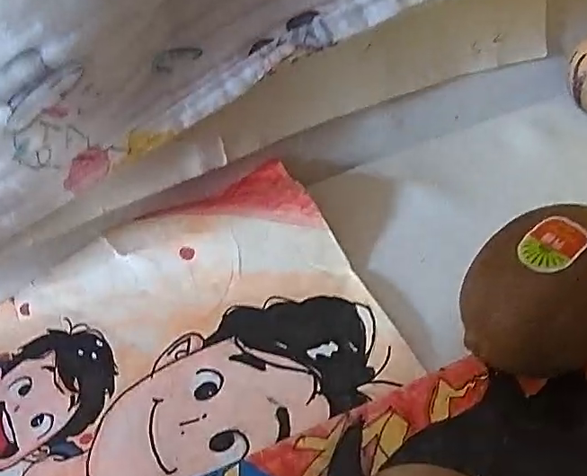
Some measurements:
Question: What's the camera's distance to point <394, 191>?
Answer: around 316 mm

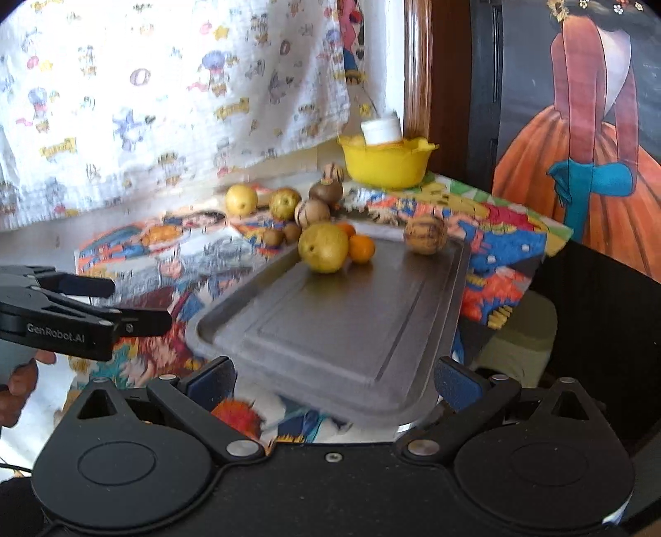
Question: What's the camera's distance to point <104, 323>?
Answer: around 118 mm

